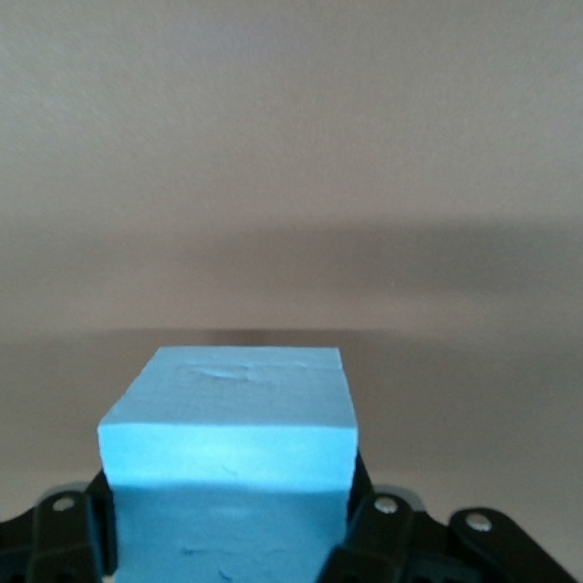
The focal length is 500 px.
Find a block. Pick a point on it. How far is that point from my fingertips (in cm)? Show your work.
Where the fingertips would meet: at (244, 457), depth ≈ 16.4 cm
Block: at (229, 442), depth ≈ 12.0 cm
Forward = object depth - fingertip depth = 12.0 - 16.4 = -4.4 cm
Right of the fingertips ≈ -0.1 cm
Down from the fingertips ≈ -2.0 cm
Straight-line distance = sqrt(forward^2 + right^2 + down^2) = sqrt((-4.4)^2 + (-0.1)^2 + (-2.0)^2) = 4.8 cm
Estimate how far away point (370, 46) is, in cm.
19.5
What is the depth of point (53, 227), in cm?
20.9
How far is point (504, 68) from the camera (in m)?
0.197
